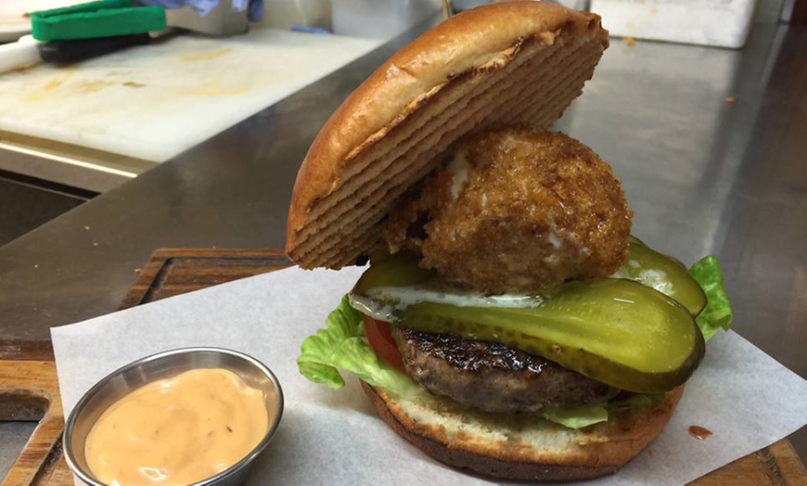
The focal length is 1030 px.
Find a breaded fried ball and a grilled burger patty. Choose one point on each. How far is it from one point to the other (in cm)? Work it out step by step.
Breaded fried ball: at (516, 213), depth ≈ 32.4 cm
Grilled burger patty: at (493, 374), depth ≈ 32.4 cm
Offset in the image plane ≈ 5.1 cm
Depth offset = 32.4 - 32.4 = 0.0 cm
Straight-line distance = √(offset in the image plane² + depth offset²) = √(5.1² + 0.0²) = 5.1 cm
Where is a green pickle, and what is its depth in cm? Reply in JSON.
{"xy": [568, 318], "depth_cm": 32.4}
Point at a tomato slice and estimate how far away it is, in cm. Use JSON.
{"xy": [383, 343], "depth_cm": 35.6}
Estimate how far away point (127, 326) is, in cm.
40.6
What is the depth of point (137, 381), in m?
0.356
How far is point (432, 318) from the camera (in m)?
0.336
